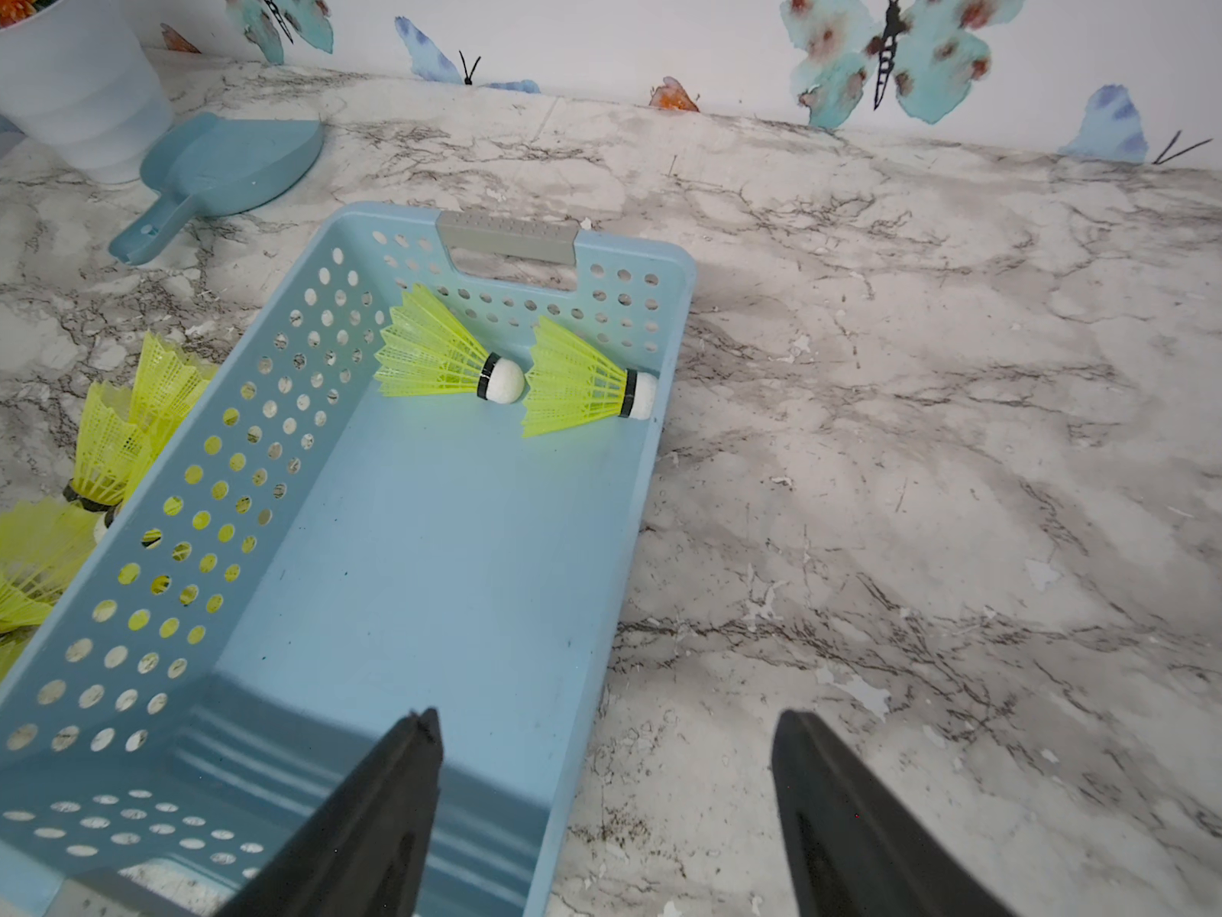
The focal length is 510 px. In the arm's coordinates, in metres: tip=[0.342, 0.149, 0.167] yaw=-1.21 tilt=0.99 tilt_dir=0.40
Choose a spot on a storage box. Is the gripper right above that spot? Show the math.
Storage box: at (410, 571)
Where the gripper would land: (617, 763)
Gap right in the picture ≈ -0.110 m
Gap up in the picture ≈ 0.083 m
Picture right, in the arm's axes = (cos(yaw), sin(yaw)) = (cos(-1.21), sin(-1.21)) = (0.353, -0.936)
Picture up, in the arm's axes = (-sin(yaw), cos(yaw)) = (0.936, 0.353)
Move = gap right × picture right + gap up × picture up = -0.110 × (0.353, -0.936) + 0.083 × (0.936, 0.353) = (0.039, 0.132) m
New position = tip + move = (0.342, 0.149) + (0.039, 0.132) = (0.381, 0.281) m
Length of the move = √(0.039² + 0.132²) = 0.138 m
Lined up (within 0.02 m)? 0.138 ≥ 0.02, so no
